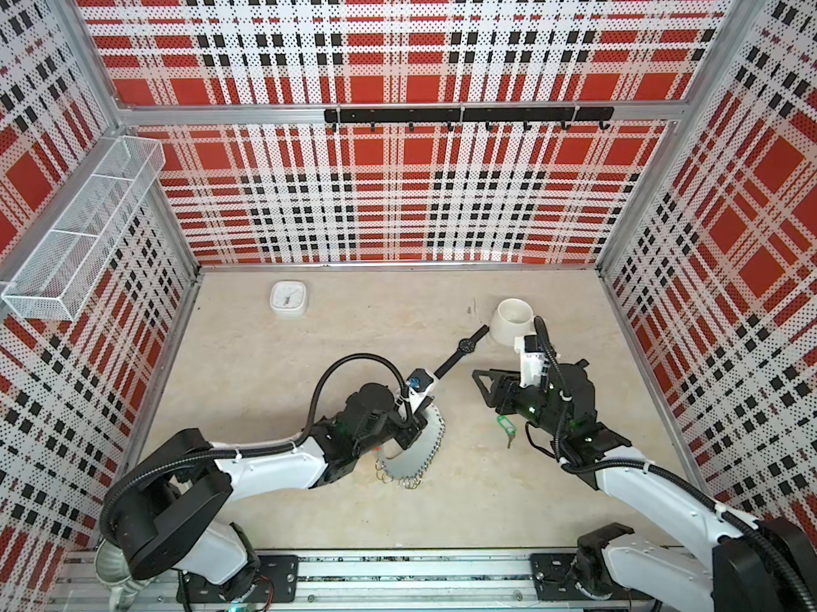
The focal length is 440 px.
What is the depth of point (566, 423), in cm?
64.7
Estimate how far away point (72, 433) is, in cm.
80.2
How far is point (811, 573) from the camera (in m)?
0.414
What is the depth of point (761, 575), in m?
0.409
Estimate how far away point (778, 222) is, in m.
0.731
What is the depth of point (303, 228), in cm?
121.2
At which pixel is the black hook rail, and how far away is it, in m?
(451, 116), 0.920 m
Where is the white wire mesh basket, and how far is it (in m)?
(49, 285), 0.690 m
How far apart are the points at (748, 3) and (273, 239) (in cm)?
111.2
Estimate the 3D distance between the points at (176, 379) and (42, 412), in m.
0.309
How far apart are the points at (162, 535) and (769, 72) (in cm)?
113.3
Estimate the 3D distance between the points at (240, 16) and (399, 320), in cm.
72.5
